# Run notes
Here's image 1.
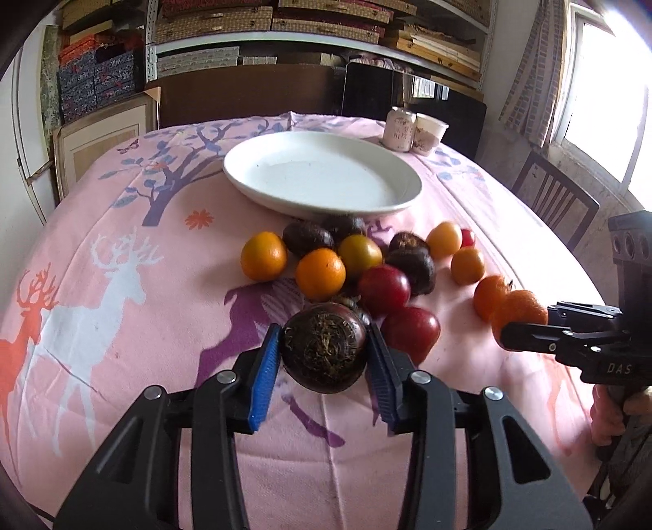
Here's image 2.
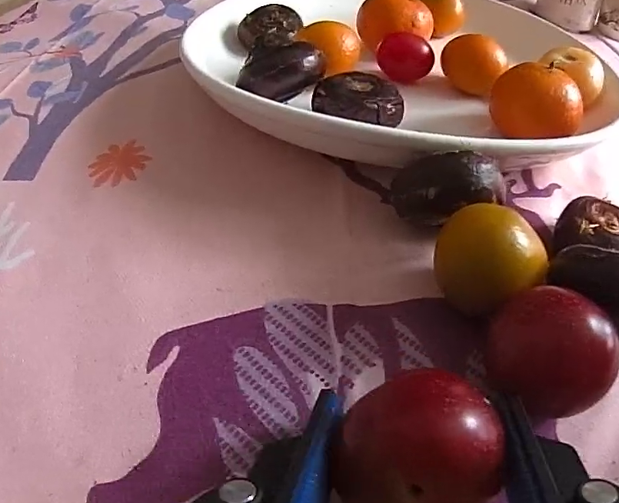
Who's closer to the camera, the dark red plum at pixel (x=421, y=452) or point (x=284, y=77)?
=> the dark red plum at pixel (x=421, y=452)
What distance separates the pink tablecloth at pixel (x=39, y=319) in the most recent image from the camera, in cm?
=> 15.3 cm
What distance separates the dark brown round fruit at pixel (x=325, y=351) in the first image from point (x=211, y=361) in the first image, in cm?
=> 9.2 cm
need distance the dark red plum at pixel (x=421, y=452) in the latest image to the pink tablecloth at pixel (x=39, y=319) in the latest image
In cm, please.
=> 14.2 cm
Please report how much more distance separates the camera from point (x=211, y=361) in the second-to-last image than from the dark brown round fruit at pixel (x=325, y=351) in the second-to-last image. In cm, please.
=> 4.7 cm
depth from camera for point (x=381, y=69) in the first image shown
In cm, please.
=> 87.7 cm
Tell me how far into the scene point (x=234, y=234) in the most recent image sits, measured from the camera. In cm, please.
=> 17.9 cm
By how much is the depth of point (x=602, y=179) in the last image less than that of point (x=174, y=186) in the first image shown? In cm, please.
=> 7.3 cm
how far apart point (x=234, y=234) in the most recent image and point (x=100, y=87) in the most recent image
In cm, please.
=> 17.5 cm
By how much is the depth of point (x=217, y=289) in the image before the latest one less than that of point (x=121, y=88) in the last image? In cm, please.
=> 8.2 cm
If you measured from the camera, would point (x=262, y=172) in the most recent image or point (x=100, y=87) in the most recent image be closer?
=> point (x=262, y=172) in the most recent image
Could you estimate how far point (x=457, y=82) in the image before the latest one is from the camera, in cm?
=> 106.0 cm
